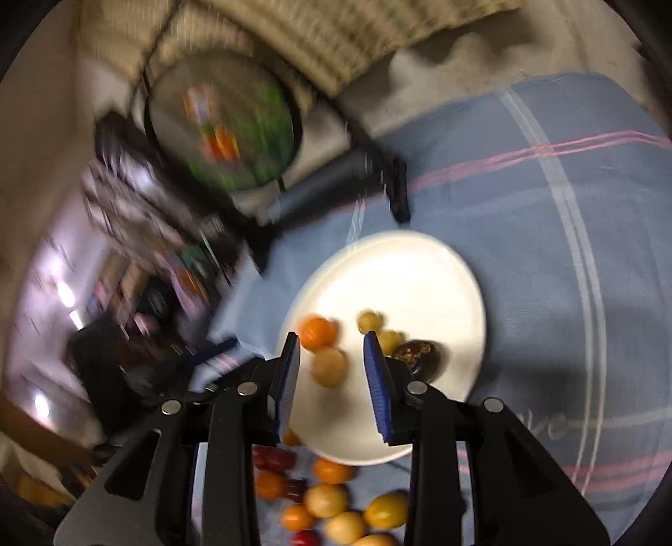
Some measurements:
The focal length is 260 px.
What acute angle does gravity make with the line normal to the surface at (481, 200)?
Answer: 0°
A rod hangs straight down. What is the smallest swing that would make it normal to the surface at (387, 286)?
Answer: 5°
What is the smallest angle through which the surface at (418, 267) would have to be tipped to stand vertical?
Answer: 67°
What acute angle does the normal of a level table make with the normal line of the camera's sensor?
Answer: 54°
